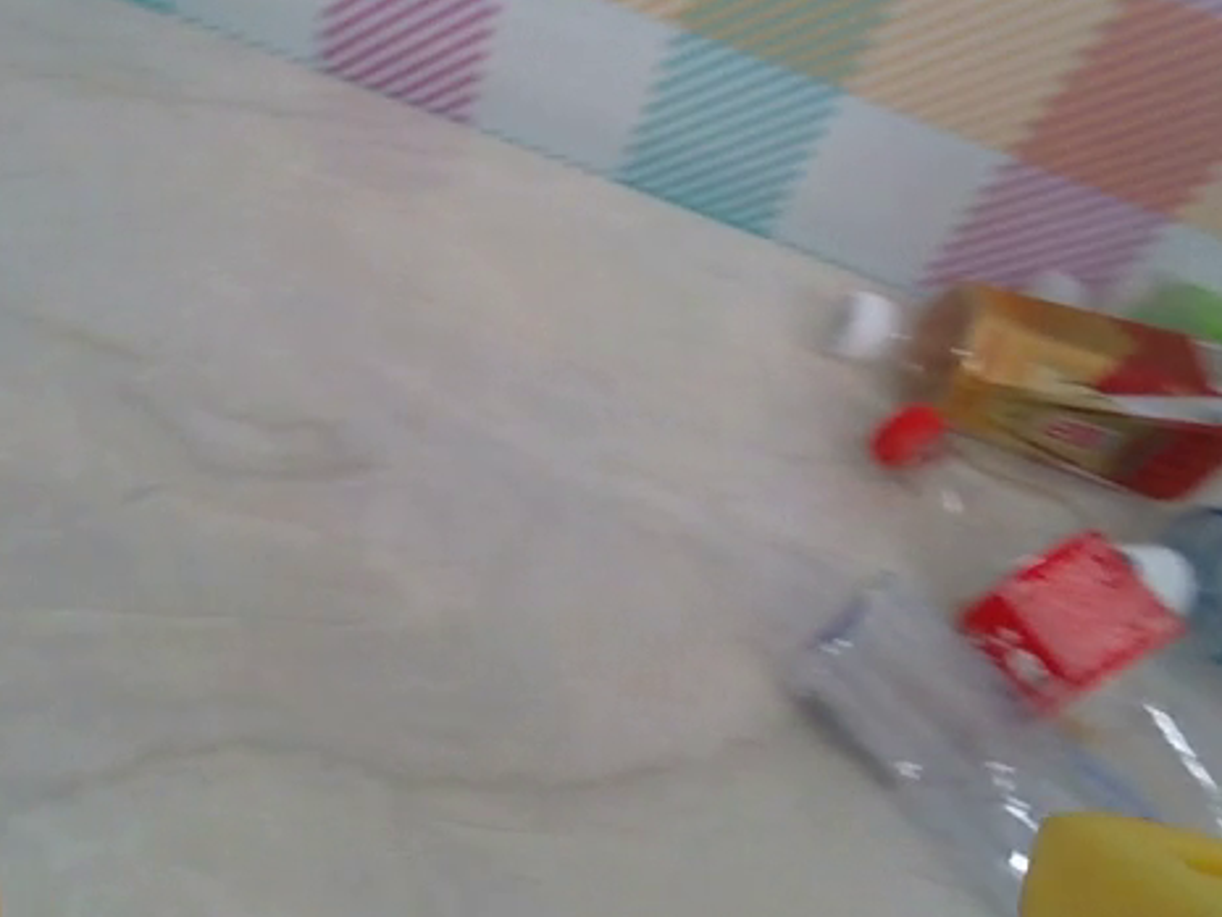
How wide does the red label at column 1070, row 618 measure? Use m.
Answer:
0.057 m.
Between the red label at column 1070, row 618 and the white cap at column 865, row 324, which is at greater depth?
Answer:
The white cap.
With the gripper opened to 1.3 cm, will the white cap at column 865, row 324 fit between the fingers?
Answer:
No.
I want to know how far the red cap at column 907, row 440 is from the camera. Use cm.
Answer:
41.6 cm.
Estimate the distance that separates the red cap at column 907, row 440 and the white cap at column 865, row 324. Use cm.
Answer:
6.2 cm.
